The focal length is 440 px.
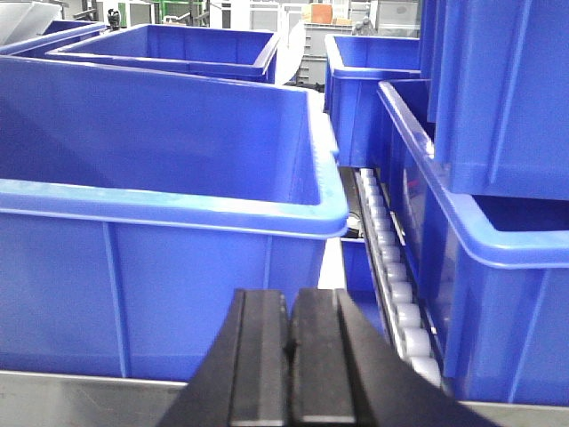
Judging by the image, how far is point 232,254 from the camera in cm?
28.2

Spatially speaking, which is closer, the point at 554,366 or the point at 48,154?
the point at 554,366

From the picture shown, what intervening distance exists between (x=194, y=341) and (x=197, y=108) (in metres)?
0.304

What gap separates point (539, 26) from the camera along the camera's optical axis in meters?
0.265

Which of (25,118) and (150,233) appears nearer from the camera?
(150,233)

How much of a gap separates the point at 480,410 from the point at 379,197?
394mm

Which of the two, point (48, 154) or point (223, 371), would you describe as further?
point (48, 154)

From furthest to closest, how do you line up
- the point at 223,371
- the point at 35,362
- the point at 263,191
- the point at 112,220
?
the point at 263,191, the point at 35,362, the point at 112,220, the point at 223,371

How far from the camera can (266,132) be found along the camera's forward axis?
0.548m

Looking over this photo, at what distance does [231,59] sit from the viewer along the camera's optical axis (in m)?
0.988

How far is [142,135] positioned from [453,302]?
1.389 feet

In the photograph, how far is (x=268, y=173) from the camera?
573 millimetres

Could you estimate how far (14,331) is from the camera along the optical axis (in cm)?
32.3

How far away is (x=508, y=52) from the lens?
27.4 centimetres

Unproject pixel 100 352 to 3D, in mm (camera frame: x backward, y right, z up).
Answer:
(-334, -139, -116)

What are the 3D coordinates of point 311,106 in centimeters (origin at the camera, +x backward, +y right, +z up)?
(-49.8, 3.1, 10.5)

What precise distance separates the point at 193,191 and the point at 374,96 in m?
0.330

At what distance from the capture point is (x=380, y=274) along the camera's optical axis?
0.536m

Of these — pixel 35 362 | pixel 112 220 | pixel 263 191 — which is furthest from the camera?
pixel 263 191

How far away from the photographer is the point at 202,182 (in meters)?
0.580

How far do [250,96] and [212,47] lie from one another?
521 millimetres

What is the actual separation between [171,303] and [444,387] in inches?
9.97

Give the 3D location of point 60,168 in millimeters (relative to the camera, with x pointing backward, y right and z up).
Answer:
(-600, -302, 42)
